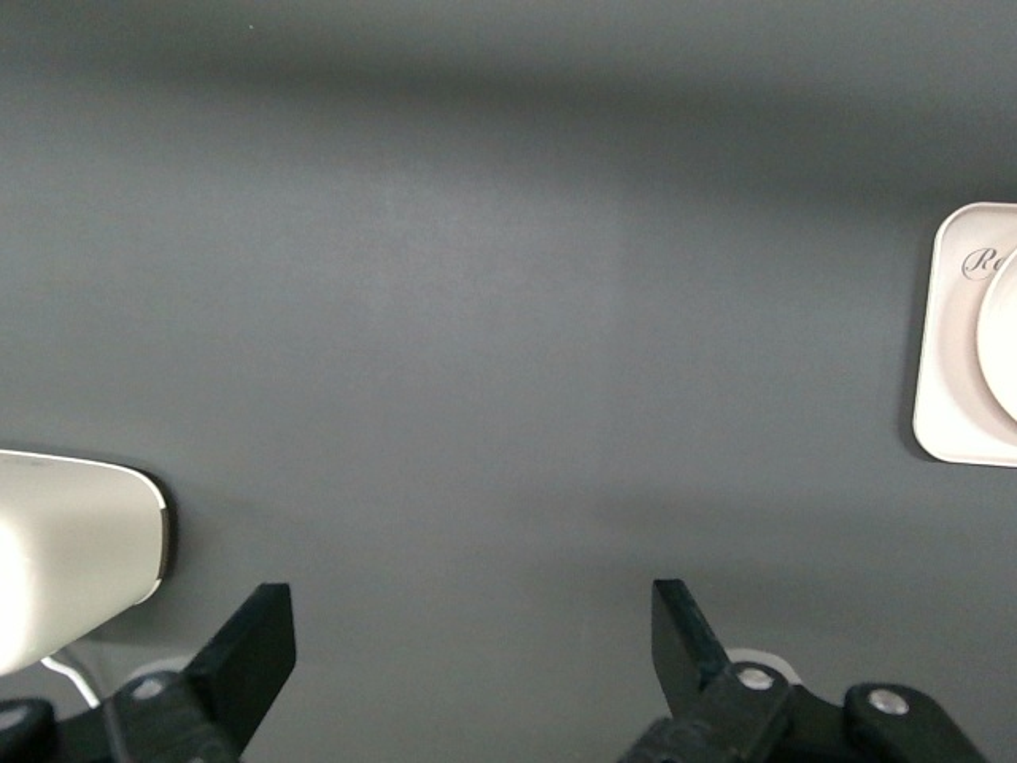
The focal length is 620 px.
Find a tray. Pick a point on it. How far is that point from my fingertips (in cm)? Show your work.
Where the fingertips would meet: pixel (474, 621), depth ≈ 16.4 cm
Tray: pixel (955, 398), depth ≈ 52.5 cm
Ahead = object depth − fingertip depth = 52.5 − 16.4 = 36.1 cm
Right of the fingertips ≈ 39.1 cm
Down from the fingertips ≈ -5.4 cm
Straight-line distance = √(ahead² + right² + down²) = √(36.1² + 39.1² + (-5.4)²) = 53.5 cm
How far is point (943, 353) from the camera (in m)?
0.52
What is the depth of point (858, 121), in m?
0.52
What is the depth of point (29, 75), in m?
0.57
